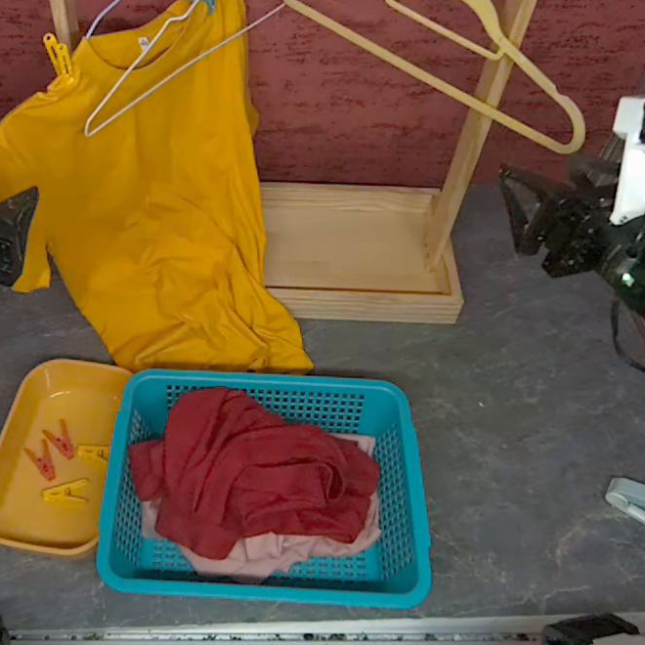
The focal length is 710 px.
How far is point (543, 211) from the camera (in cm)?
53.2
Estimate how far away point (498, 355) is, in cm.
104.2
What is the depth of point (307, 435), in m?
0.804
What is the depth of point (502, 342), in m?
1.041
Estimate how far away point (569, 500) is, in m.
0.903
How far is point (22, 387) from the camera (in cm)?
92.2
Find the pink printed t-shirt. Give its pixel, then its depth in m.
(267, 556), 0.803 m
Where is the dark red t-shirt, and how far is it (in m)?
(225, 476), 0.765 m
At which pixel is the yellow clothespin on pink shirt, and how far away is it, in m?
(64, 491), 0.885 m
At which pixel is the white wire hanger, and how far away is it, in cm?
(89, 131), 78.1 cm
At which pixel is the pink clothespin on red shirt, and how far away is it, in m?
(64, 444), 0.924 m
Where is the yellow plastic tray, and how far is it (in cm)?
(42, 492), 88.1 cm
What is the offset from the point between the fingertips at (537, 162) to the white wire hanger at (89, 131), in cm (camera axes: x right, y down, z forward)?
-42.0, -5.8, 17.1
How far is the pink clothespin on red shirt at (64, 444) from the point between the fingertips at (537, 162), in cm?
65.8
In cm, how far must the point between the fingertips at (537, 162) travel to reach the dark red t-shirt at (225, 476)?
44.5
